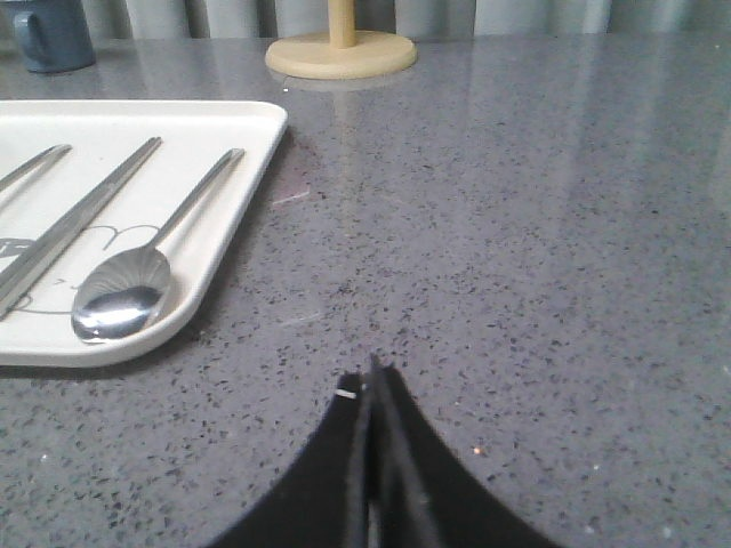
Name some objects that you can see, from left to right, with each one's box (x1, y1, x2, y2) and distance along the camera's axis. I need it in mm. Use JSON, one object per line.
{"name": "white tray", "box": [0, 100, 287, 366], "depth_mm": 394}
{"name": "blue-gray mug", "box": [0, 0, 95, 73], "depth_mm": 525}
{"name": "metal spoon", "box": [71, 148, 244, 342], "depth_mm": 223}
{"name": "wooden paper towel holder", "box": [265, 0, 417, 80], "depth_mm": 534}

